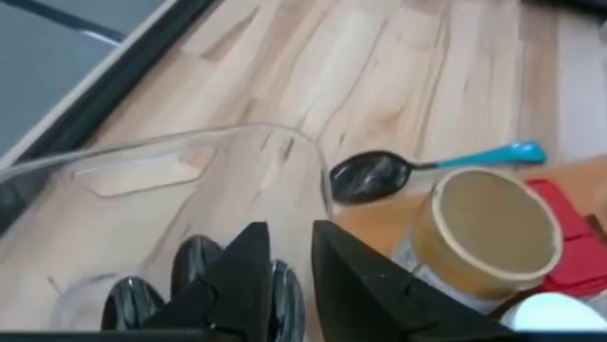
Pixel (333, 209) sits 33.7 centimeters from the camera.
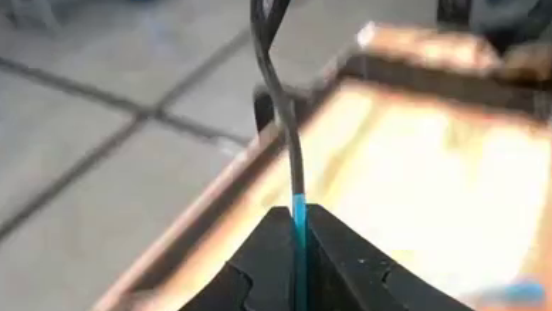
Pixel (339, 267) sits 7.4 centimeters from the camera.
